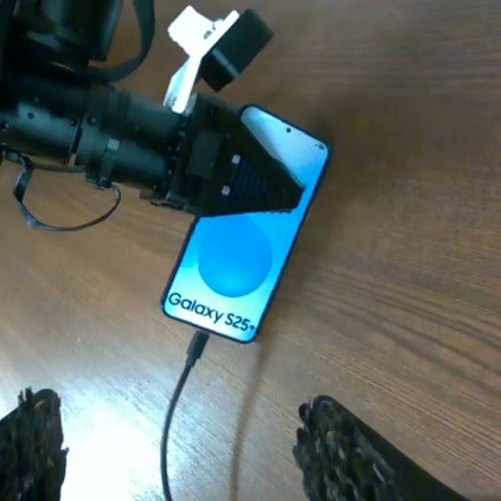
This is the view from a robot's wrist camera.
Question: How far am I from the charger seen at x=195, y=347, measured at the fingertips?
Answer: 274 mm in a straight line.

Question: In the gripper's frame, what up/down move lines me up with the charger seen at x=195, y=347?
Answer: Move the gripper 152 mm down.

